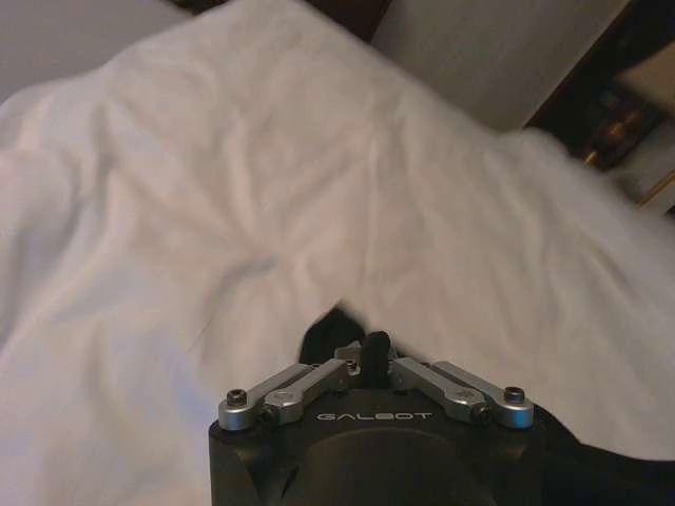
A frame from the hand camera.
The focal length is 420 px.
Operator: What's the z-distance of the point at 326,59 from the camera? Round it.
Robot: about 102 cm
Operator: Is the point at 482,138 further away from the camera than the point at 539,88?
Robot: no
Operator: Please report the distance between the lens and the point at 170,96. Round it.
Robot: about 51 cm
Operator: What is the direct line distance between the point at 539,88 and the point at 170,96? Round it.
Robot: about 349 cm
